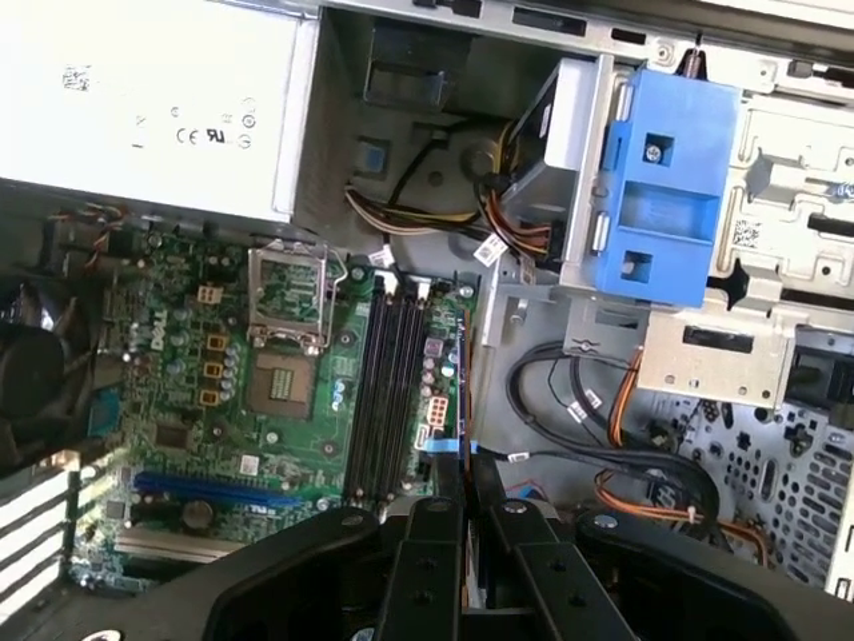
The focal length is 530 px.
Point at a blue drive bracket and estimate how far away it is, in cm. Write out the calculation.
Position in the image: (665, 160)
Opposite edges: (641, 298), (681, 76)
Size in pixels = sqrt((681 - 641)**2 + (298 - 76)**2) = 226 px
Actual size ~ 8.2 cm
Depth = focal length * actual size / size in pixels = 530 * 8.2 / 226 = 19.2 cm
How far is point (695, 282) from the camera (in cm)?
19.7
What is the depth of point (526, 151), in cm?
25.0
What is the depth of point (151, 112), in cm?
19.6
